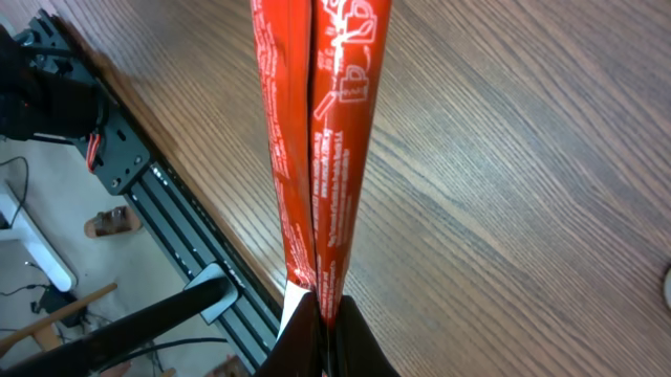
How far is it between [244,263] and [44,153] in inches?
68.50

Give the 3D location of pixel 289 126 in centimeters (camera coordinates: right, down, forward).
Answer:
(-0.9, -1.2, 7.0)

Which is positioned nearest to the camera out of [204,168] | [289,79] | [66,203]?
[289,79]

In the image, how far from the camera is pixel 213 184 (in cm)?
37.5

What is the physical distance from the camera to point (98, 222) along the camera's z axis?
55.26 inches

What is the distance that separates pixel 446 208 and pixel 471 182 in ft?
0.107

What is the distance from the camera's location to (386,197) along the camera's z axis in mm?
327

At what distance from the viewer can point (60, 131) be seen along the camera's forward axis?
1.152 feet

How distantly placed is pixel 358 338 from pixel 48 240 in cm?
199.9

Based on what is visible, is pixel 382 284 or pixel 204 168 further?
pixel 204 168

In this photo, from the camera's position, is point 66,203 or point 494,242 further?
point 66,203

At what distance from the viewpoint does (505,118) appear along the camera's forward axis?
0.302 meters

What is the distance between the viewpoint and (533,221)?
296 millimetres

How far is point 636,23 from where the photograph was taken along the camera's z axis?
279mm

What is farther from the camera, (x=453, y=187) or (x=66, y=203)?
(x=66, y=203)

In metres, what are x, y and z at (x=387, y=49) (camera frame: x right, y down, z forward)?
(0.053, -0.133, 0.329)

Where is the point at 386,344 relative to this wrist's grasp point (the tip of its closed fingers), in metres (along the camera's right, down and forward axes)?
(0.052, 0.116, 0.230)

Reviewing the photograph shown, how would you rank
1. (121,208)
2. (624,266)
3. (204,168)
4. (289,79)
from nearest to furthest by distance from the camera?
(289,79), (624,266), (204,168), (121,208)

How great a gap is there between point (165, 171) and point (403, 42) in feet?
0.934

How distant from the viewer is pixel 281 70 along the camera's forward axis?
0.066 meters

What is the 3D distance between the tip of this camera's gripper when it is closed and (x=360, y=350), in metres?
0.033

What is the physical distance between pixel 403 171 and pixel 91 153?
0.346 m

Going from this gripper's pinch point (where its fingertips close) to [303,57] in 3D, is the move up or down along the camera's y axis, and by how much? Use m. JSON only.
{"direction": "up", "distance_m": 0.059}

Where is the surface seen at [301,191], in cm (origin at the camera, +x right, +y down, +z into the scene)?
(-0.7, 0.1, 7.5)

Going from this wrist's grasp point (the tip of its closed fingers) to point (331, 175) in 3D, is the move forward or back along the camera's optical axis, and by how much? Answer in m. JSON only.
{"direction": "back", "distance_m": 0.024}

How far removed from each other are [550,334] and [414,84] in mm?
253

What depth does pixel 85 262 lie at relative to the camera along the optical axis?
1.502 meters
